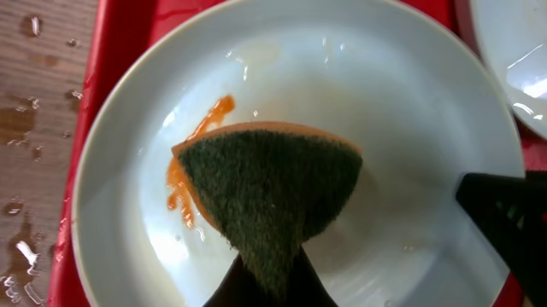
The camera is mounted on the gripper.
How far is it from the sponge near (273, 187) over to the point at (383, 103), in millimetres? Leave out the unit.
80
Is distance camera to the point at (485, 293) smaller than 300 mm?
yes
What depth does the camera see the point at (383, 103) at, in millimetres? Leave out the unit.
125
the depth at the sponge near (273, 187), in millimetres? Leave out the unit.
70
